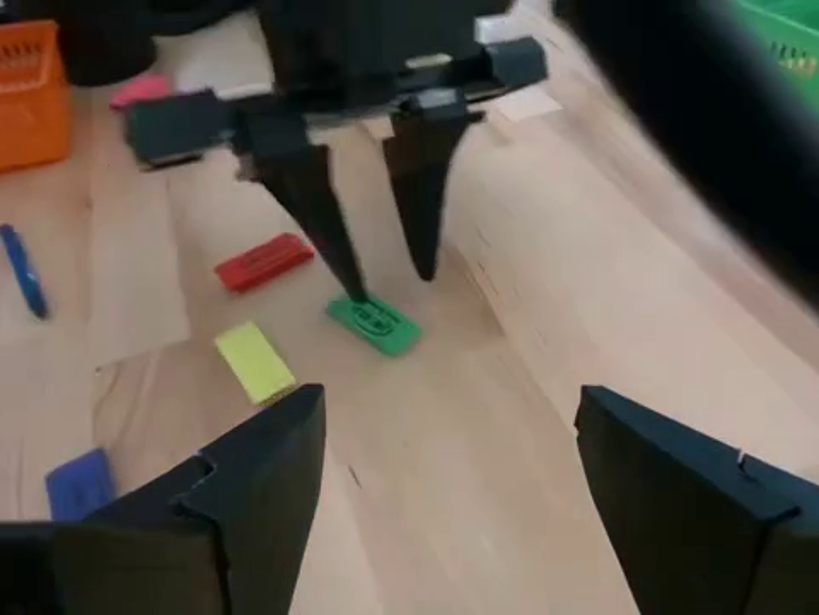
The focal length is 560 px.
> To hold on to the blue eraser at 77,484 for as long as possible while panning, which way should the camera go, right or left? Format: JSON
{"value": "left"}
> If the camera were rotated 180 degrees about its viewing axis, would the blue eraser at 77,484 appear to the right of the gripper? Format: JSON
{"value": "yes"}
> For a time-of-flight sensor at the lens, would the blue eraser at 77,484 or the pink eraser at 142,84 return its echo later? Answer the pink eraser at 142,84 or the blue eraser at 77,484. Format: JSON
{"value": "the pink eraser"}
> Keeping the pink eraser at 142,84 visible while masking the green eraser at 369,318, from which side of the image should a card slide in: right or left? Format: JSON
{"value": "right"}
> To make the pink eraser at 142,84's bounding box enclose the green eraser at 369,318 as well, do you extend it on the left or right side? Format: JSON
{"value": "right"}
